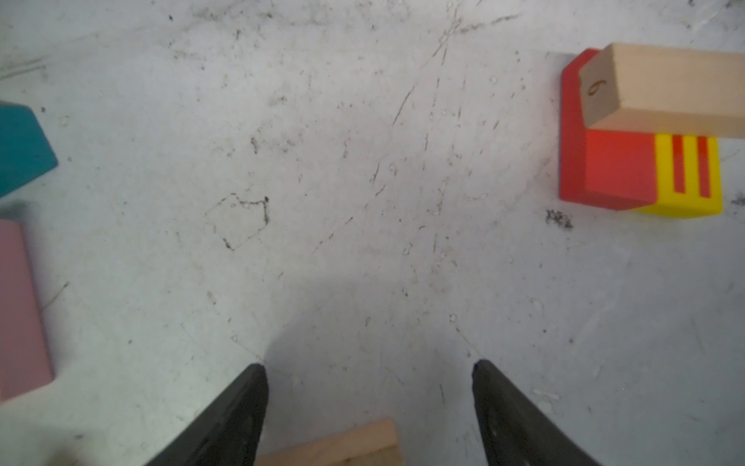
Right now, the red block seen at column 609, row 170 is 11.9 centimeters from the gripper tips.
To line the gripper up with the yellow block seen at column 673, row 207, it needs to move 12.5 centimeters to the right.
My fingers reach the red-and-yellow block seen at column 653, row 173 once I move 11.4 centimeters to the right, 5.8 centimeters up and 3.9 centimeters forward.
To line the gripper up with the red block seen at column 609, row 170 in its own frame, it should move 9.6 centimeters to the right and 5.9 centimeters up.
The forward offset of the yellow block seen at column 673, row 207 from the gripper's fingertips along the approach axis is 3.4 centimeters.
